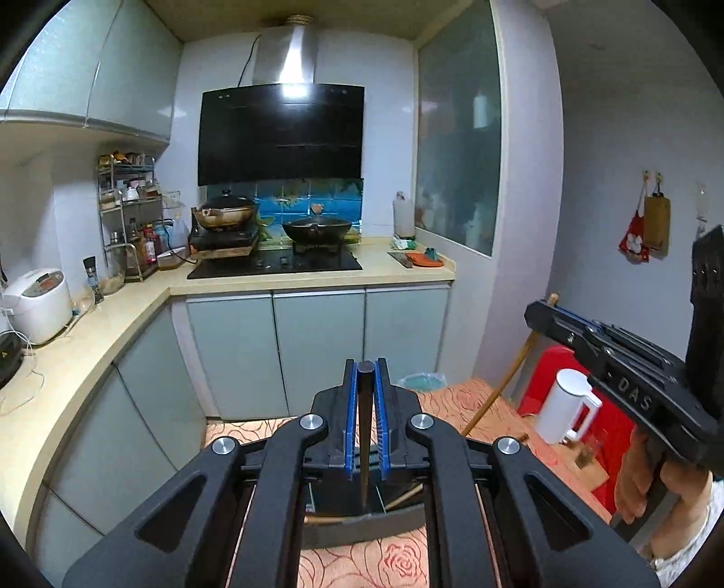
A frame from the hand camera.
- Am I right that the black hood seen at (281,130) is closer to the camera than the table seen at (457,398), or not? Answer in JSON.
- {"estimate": false}
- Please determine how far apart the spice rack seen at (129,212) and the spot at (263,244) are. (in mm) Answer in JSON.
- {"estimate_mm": 754}
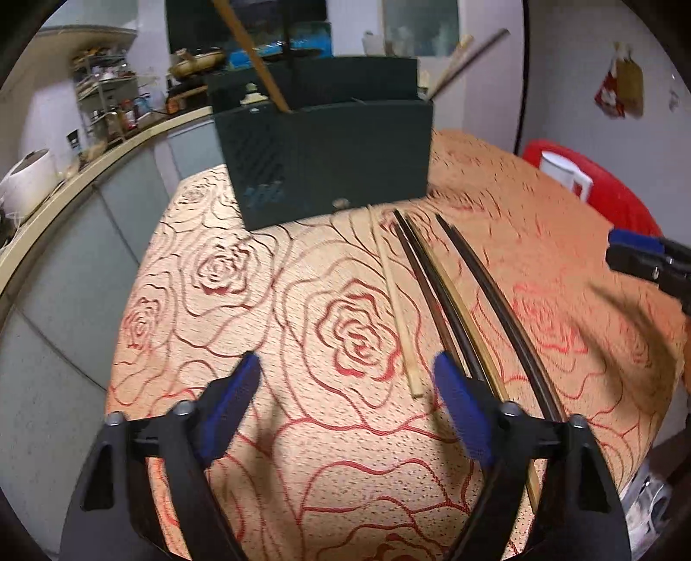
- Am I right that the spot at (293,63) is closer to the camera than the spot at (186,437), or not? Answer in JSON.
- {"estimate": false}
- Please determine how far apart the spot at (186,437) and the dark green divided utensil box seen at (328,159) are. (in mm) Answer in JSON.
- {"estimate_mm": 239}
